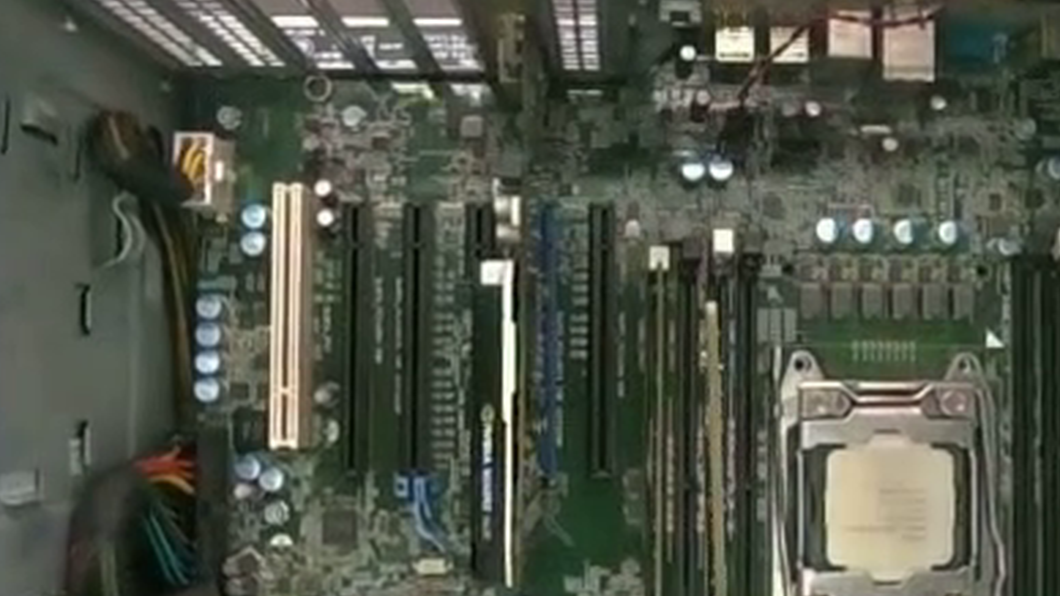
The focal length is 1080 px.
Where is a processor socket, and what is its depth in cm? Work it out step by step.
Location: (883, 463)
Edge pixels: (771, 505), (995, 499)
Size in the image = sqrt((995 - 771)^2 + (505 - 499)^2) = 224 px
True size: about 7.6 cm
Distance from the camera = focal length * true size / size in the image = 1080 * 7.6 / 224 = 36.6 cm
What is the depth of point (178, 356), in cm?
35.3
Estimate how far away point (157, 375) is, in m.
0.344
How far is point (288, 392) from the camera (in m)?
0.346
